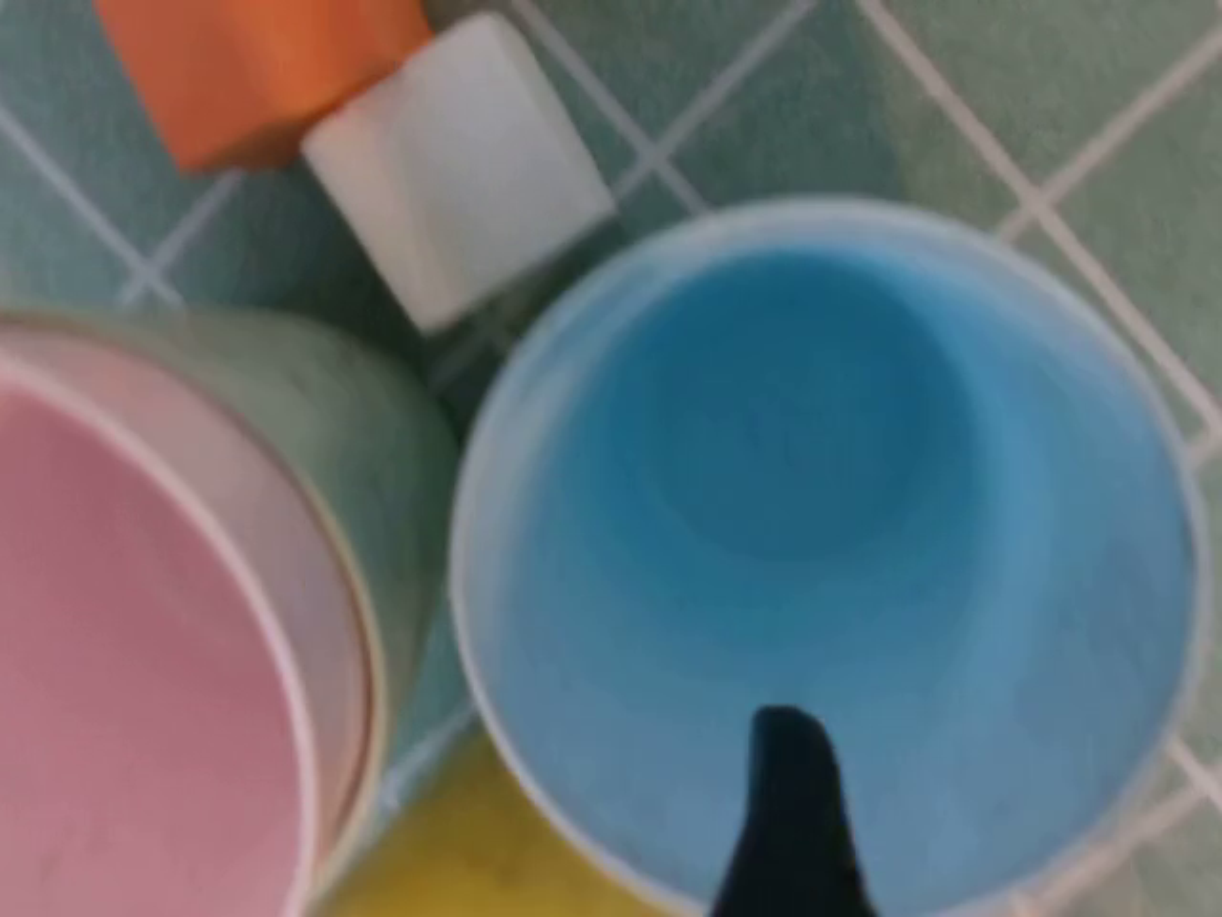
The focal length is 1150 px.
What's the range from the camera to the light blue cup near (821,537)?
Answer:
19.7 centimeters
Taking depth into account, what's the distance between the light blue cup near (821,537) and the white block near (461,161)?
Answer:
8.6 centimeters
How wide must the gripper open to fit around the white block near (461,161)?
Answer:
3.6 centimeters
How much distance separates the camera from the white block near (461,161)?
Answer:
16.8 centimeters
